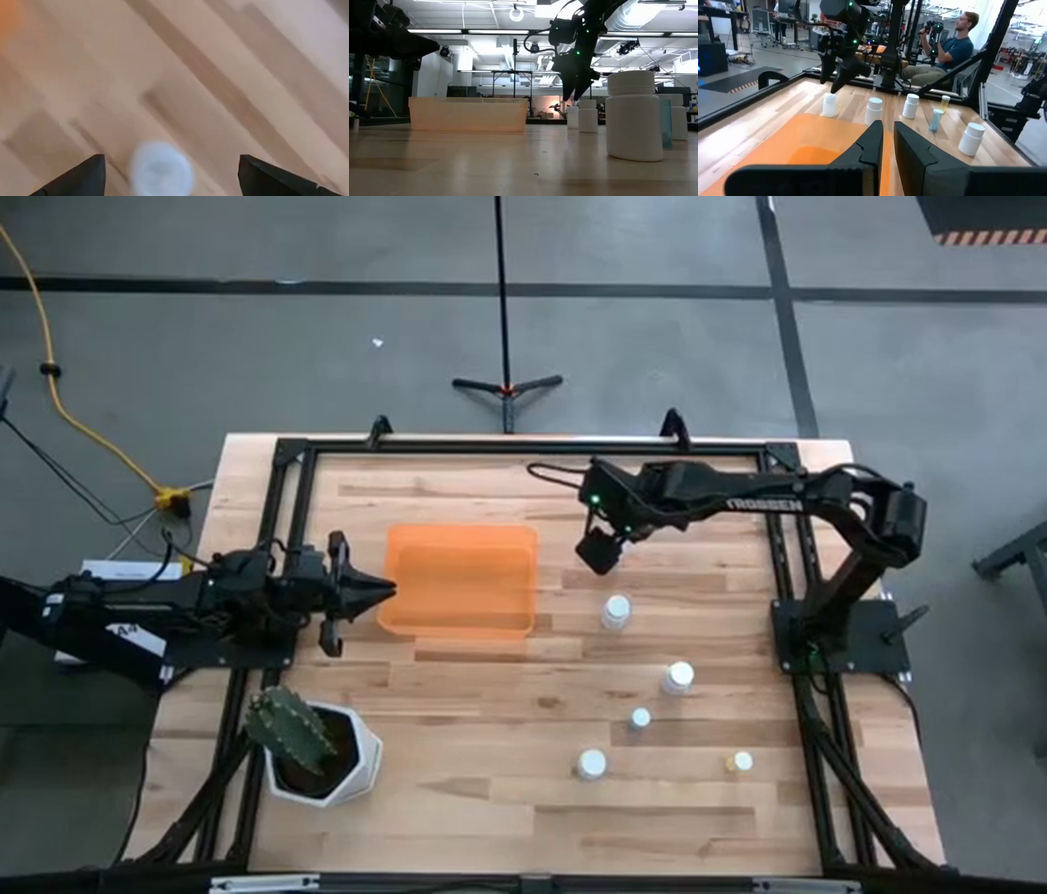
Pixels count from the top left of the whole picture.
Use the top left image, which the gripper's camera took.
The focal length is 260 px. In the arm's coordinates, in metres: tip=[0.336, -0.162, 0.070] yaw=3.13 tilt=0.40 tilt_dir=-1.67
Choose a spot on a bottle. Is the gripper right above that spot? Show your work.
Bottle: at (162, 174)
Spot straight below the gripper: (170, 159)
Gap right in the image ~ -0.004 m
Gap up in the image ~ -0.008 m
Image right, in the arm's axes = (cos(yaw), sin(yaw)) = (cos(3.13), sin(3.13)) = (-1.000, 0.012)
Image up, in the arm's axes = (-sin(yaw), cos(yaw)) = (-0.012, -1.000)
Move = gap right * image right + gap up * image up = -0.004 * (-1.000, 0.012) + (-0.008) * (-0.012, -1.000) = (0.004, 0.008) m
Target = tip + move = (0.336, -0.162) + (0.004, 0.008) = (0.340, -0.154) m
Length of the move = sqrt(0.004**2 + 0.008**2) = 0.009 m
Lined up (within 0.02 m)? 0.009 < 0.02, so yes
